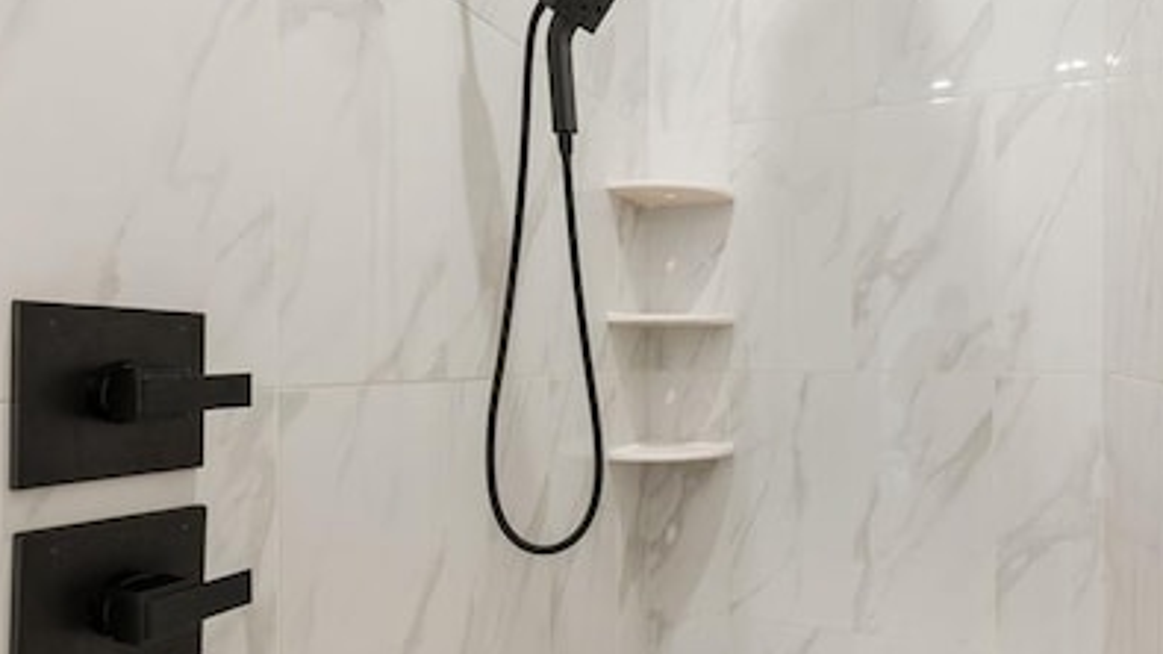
From where the camera sits, does the black valve trim plate seen at <78, 608> lie nearer than the corner shelf niche seen at <669, 319>? -> yes
which one is more distant the surface at <69, 190> or the surface at <658, 387>
Answer in a sentence. -> That's the surface at <658, 387>.
Estimate depth: the surface at <1052, 549>. Answer in a sentence. -> I'd estimate 1.60m.
Please report the distance between the lens and the surface at <307, 375>. Tell me briefly. -> Roughly 1.02m from the viewpoint.
